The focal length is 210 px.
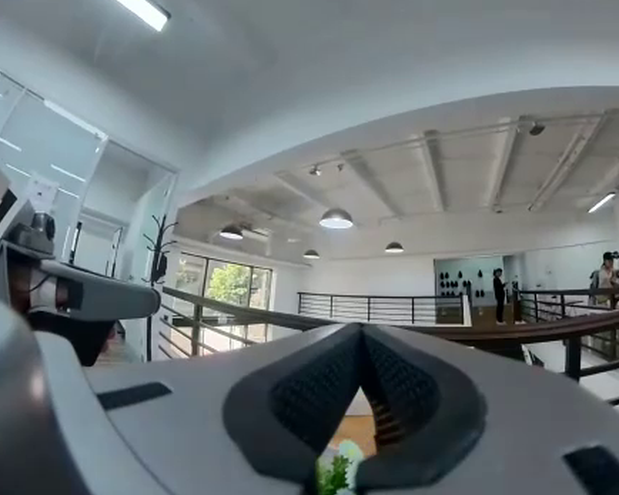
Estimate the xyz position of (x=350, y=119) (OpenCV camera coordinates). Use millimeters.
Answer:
(248, -886, 1311)

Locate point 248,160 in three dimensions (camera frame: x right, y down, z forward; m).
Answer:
(-0.596, -0.798, 1.960)

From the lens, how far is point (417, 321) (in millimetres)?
6485

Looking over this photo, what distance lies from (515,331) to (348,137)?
1.502 meters

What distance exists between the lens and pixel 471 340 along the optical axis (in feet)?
2.311

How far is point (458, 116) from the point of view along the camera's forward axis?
0.952 metres

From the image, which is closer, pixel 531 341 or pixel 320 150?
pixel 531 341

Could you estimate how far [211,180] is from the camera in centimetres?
235.9

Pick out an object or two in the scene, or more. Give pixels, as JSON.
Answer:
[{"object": "flower", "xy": [335, 490]}]

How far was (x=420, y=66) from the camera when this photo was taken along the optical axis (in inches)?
41.16

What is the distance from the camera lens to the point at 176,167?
267.0 centimetres

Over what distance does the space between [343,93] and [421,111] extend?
708 millimetres

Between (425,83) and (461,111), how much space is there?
0.315 metres

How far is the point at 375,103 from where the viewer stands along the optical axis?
1.205 m

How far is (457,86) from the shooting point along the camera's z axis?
863 millimetres

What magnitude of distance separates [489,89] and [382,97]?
2.287ft
